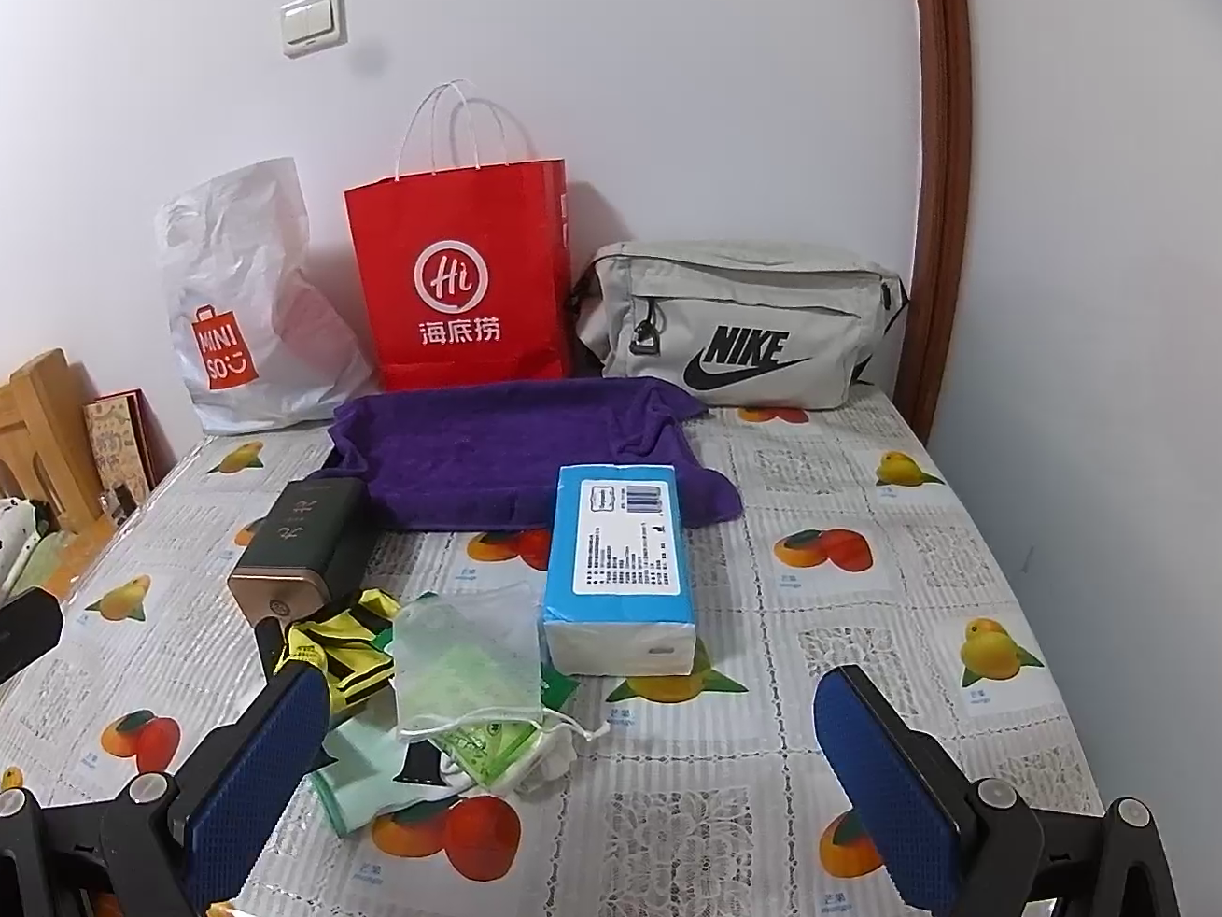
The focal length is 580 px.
Teleop here, how wide is the blue tissue pack so I can set the jaws? Measure in cm. Tell me briefly.
Answer: Best guess: 8.6 cm.
From where the camera stands, is the blue tissue pack or the purple towel closer? Tell me briefly.
Answer: It's the blue tissue pack.
what is distance of the grey Nike pouch to the camera
Measure in cm. Tell me briefly.
Answer: 58.1 cm.
